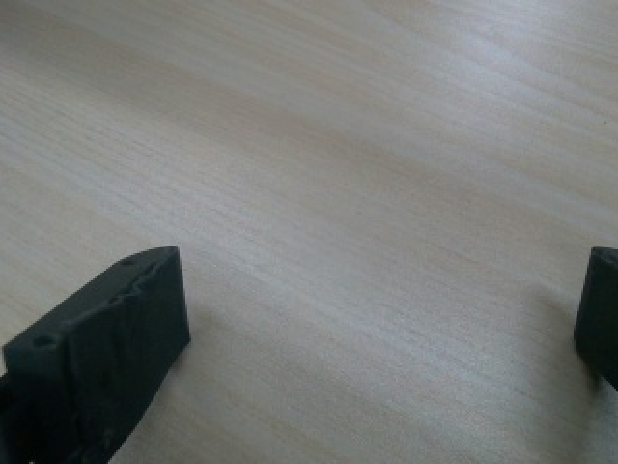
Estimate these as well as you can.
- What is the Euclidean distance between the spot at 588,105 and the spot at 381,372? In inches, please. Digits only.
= 4.2
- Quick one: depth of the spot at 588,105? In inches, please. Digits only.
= 4.9
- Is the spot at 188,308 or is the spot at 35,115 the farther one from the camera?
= spot at 35,115
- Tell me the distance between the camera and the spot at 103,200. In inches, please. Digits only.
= 4.8
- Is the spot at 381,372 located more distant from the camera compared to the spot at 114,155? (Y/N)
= N
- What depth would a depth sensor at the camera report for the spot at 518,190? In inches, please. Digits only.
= 4.5
